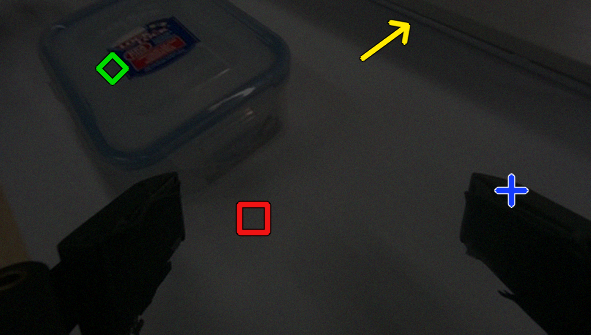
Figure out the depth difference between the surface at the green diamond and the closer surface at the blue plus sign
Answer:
about 6.4 centimetres
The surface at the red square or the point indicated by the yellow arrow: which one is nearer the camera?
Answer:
the surface at the red square
